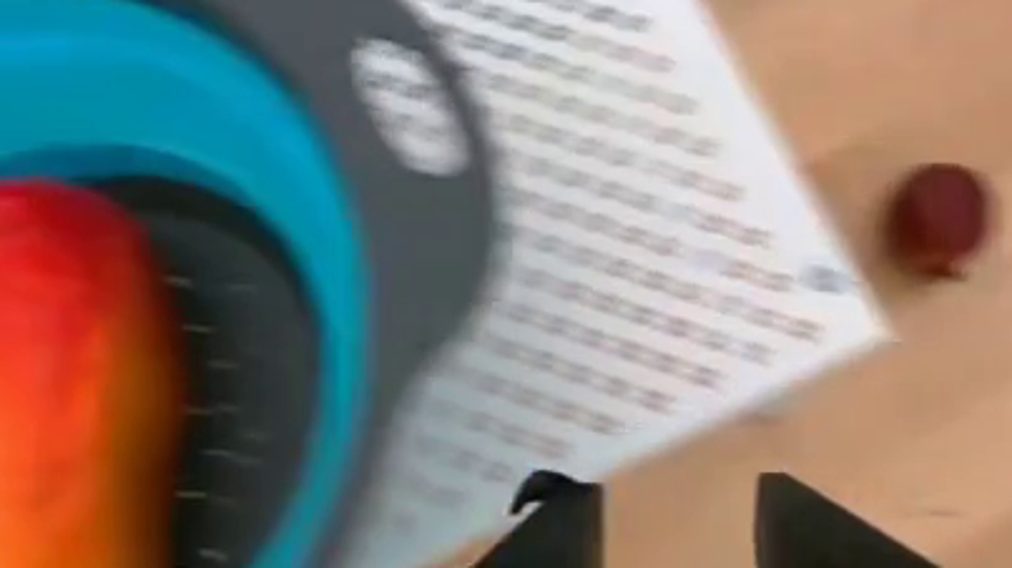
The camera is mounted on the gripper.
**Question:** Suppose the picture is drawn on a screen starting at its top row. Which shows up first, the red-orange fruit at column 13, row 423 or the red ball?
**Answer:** the red ball

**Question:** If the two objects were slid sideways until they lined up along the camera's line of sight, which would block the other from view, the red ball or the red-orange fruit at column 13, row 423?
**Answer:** the red-orange fruit

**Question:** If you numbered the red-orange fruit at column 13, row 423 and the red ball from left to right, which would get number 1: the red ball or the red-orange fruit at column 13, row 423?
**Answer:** the red-orange fruit

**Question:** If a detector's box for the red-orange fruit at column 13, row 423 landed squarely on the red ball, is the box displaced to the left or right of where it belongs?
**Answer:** right

